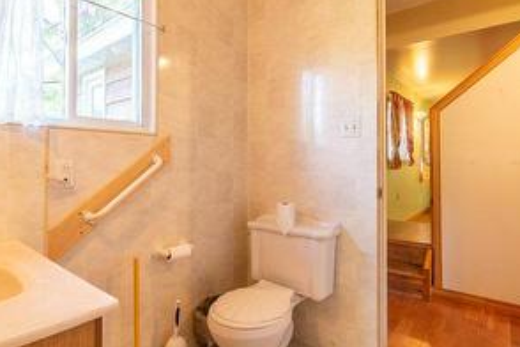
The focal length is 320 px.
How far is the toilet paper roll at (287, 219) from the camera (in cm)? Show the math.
Edge pixels: (286, 201), (286, 234)
True size ≈ 18.1 cm
Apparent size = 234 − 201 = 33 px
Depth = focal length × true size ÷ apparent size = 320 × 18.1 ÷ 33 = 175.5 cm
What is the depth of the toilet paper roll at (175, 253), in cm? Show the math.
Edge pixels: (158, 257), (193, 247)
True size ≈ 18.6 cm
Apparent size = √((193 − 158)² + (257 − 247)²) = 36 px
Depth = focal length × true size ÷ apparent size = 320 × 18.6 ÷ 36 = 165.3 cm
